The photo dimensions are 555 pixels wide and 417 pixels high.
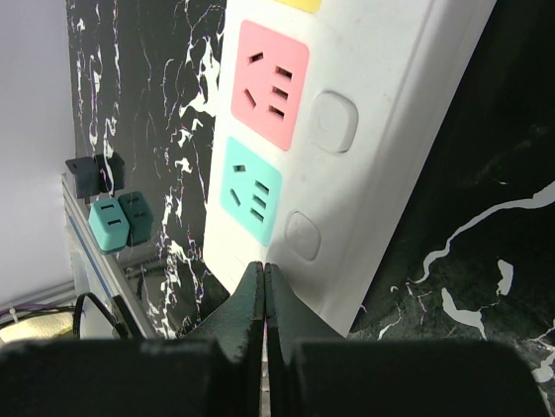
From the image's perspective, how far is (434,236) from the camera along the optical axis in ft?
0.423

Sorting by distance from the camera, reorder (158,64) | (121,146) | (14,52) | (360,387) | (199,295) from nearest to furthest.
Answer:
1. (360,387)
2. (158,64)
3. (199,295)
4. (121,146)
5. (14,52)

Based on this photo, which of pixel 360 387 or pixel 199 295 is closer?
pixel 360 387

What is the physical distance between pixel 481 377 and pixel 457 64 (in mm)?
90

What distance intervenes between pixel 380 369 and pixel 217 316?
6.5 centimetres

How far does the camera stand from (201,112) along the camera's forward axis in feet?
0.724

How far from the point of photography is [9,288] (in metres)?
0.663

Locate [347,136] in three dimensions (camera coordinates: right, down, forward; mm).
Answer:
(19, -20, 106)

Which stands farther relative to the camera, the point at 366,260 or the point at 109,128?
the point at 109,128

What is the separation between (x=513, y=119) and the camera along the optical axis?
10.3 cm

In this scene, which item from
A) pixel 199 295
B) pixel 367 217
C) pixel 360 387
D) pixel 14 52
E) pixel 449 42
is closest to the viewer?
pixel 360 387

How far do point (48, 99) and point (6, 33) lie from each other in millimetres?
87

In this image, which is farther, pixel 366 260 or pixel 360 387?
pixel 366 260

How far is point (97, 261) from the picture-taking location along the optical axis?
52.6 cm

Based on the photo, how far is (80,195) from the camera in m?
0.408

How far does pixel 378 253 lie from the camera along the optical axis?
13.2cm

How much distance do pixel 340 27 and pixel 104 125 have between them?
0.315m

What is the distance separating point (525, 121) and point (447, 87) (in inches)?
0.85

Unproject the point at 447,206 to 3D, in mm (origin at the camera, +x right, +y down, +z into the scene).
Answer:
(54, -1, 123)

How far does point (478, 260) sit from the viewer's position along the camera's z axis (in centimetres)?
11.9

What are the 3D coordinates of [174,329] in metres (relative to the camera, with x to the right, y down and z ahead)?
(-0.096, 0.112, 0.355)

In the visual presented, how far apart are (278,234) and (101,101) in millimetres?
279

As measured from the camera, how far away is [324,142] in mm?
113
